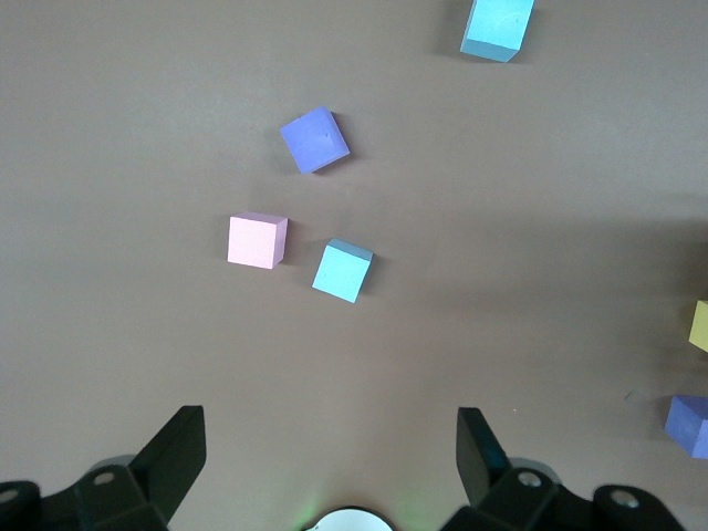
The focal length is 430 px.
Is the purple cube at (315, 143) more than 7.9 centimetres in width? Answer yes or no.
No.
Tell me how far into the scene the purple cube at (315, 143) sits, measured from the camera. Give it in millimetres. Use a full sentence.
The camera sees the purple cube at (315, 143) at a depth of 516 millimetres.
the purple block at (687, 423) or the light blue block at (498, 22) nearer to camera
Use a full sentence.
Looking at the purple block at (687, 423) and the light blue block at (498, 22), the camera sits closer to the light blue block.
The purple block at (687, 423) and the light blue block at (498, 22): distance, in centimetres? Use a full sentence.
A string stretched from the purple block at (687, 423) to the light blue block at (498, 22) would measure 57.7 centimetres.
